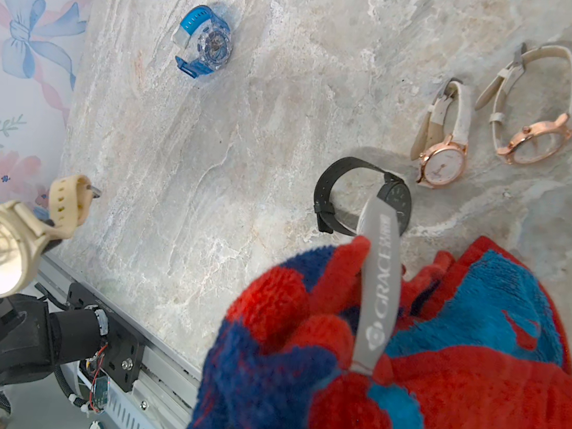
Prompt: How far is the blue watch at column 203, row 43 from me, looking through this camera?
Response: 36.7 centimeters

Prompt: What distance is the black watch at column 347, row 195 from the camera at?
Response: 29.8 centimeters

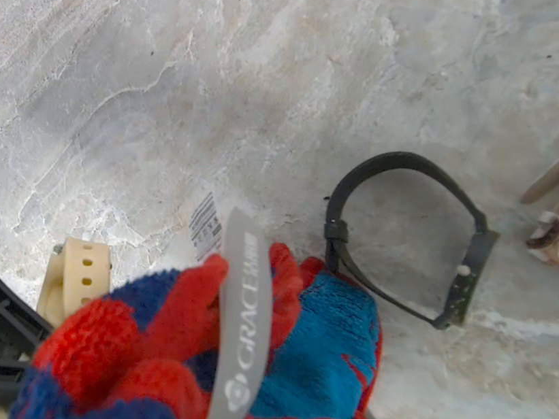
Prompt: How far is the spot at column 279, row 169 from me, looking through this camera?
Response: 27.9 centimeters

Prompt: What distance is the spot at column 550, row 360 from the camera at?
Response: 24.8 centimeters

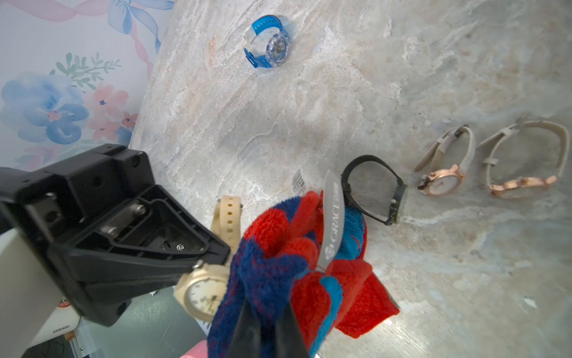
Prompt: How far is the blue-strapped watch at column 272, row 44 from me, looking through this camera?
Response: 29.0 centimeters

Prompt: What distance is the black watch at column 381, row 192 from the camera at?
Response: 23.8 centimeters

